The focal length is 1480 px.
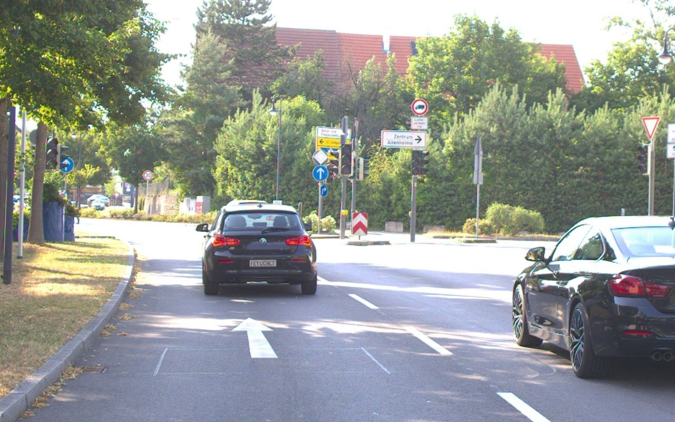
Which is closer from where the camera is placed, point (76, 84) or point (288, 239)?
point (76, 84)

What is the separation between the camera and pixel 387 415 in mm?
10441

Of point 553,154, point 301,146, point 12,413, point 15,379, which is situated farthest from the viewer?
point 301,146

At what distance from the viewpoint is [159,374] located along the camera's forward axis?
12919 millimetres

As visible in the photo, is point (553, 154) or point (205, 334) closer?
point (205, 334)

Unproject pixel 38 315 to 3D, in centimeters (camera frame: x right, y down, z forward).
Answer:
(-350, 121, 1732)

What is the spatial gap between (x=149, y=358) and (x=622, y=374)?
4561 mm

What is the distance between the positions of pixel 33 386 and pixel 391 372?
3.47 m

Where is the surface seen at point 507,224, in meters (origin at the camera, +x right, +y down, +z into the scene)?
(7.02, 0.55, 61.04)

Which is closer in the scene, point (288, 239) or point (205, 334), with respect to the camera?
point (205, 334)

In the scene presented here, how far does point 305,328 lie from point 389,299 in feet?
16.1

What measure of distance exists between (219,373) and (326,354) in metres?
2.02

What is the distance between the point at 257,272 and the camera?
22268mm

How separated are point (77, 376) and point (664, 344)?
4893mm

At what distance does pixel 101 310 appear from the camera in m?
18.3

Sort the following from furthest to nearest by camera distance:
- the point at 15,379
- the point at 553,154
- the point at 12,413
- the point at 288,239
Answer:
the point at 553,154 → the point at 288,239 → the point at 15,379 → the point at 12,413

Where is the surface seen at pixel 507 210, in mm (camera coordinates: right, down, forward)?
(6963, -23, 60559)

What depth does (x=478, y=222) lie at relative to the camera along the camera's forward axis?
61.4 m

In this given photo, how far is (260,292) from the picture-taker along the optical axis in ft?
78.3

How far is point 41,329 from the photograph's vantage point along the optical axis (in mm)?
15646

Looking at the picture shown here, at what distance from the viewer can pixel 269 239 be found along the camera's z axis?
2261 cm

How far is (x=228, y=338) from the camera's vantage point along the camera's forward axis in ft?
53.1

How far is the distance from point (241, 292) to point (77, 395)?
492 inches
